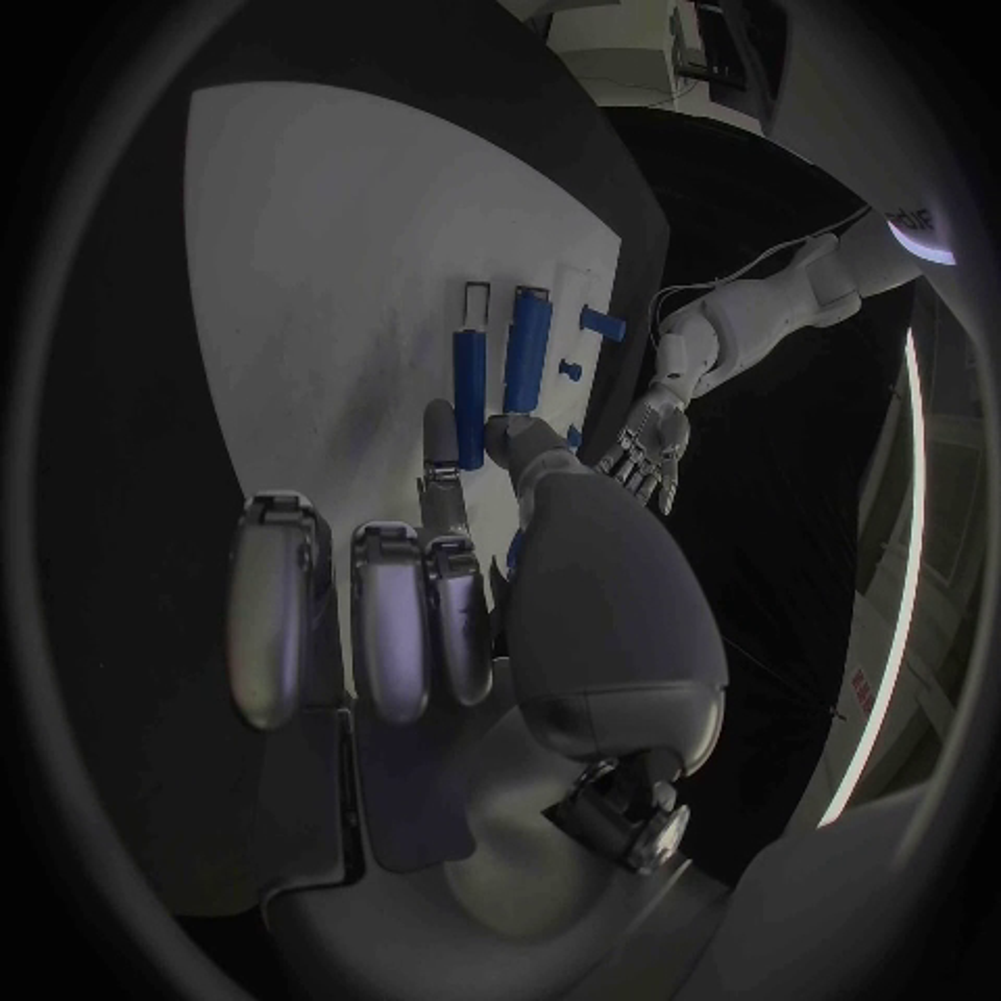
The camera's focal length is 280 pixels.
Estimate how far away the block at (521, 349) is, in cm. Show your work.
Physical span ≈ 2.5 cm
Edge pixels: (506, 348), (546, 353)
Span in the image = √((546 - 506)² + (353 - 348)²) = 40 px
Depth = focal length × physical span / span in the image = 280 × 2.5 / 40 = 17.5 cm
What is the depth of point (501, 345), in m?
0.161
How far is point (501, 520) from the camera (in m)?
0.277
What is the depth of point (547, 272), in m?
0.186
